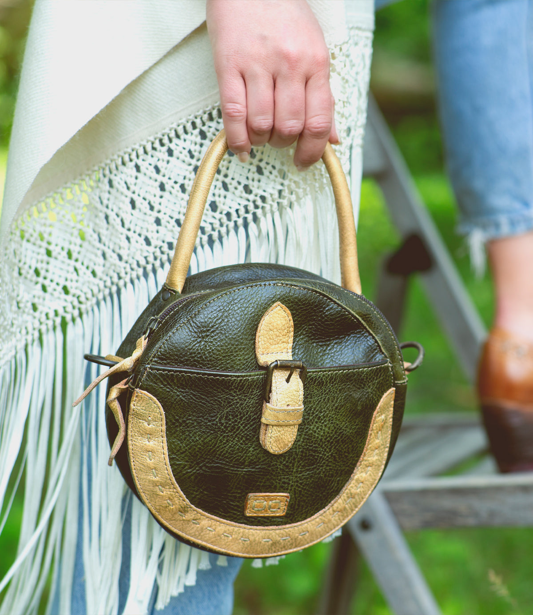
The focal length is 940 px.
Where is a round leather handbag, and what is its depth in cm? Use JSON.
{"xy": [254, 393], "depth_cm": 60.1}
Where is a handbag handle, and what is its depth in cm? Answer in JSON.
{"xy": [201, 200], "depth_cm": 62.9}
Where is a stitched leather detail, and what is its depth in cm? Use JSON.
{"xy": [231, 532], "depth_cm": 61.7}
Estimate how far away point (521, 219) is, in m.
0.895
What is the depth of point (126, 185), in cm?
67.1
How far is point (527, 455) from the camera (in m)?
0.908
